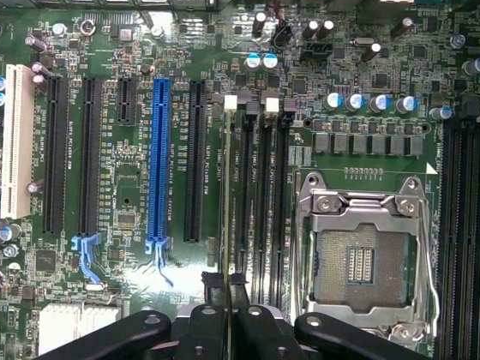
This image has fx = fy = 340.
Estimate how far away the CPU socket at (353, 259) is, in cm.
19.0
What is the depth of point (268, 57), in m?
0.185
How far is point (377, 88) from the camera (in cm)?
19.2
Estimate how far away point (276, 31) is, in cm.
18.0
